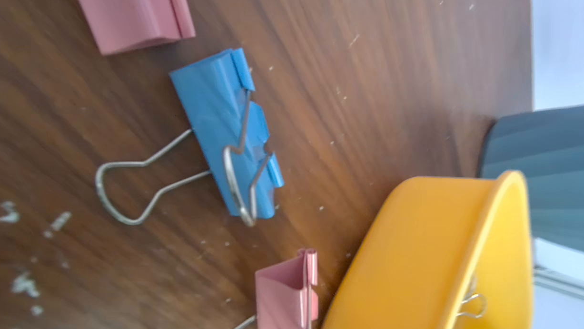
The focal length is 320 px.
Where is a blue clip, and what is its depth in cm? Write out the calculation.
Location: (214, 85)
Endpoints: (95, 184), (267, 128)
Apparent size = √((267 − 95)² + (184 − 128)²) = 181 px
Actual size ≈ 5.8 cm
Depth = focal length × actual size ÷ apparent size = 320 × 5.8 ÷ 181 = 10.3 cm
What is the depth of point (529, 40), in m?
0.408
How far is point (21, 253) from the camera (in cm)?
8.4
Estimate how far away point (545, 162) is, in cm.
27.8
